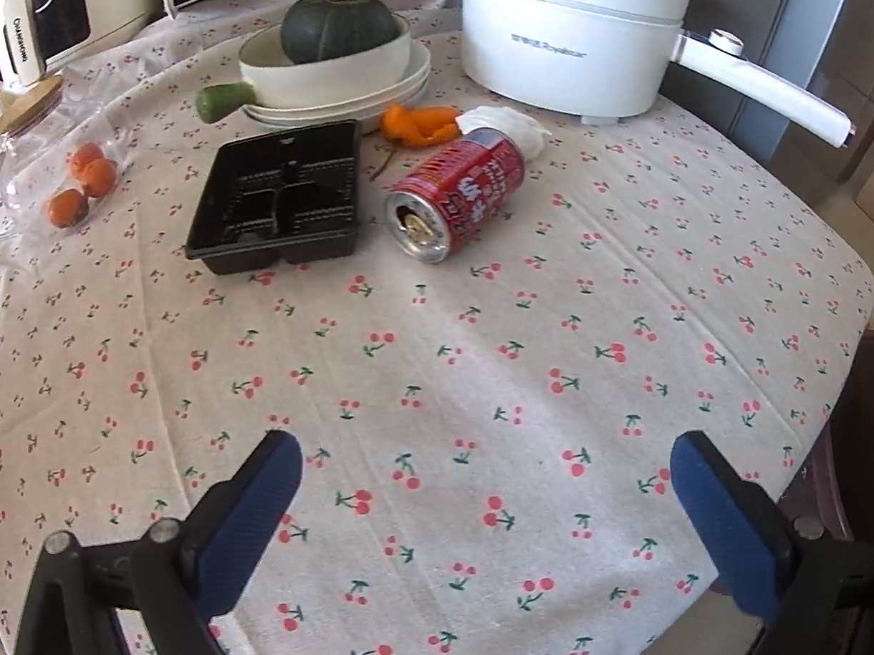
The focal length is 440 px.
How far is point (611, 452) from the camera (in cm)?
19.9
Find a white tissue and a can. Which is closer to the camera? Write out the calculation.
White tissue: at (529, 137), depth ≈ 31.5 cm
Can: at (445, 202), depth ≈ 22.7 cm
Depths: 22.7 < 31.5
Closer: can
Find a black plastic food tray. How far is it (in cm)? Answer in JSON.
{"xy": [279, 195], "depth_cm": 25.8}
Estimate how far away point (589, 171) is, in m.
0.34
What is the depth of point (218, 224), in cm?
25.2
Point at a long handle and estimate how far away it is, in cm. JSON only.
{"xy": [736, 72], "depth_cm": 32.7}
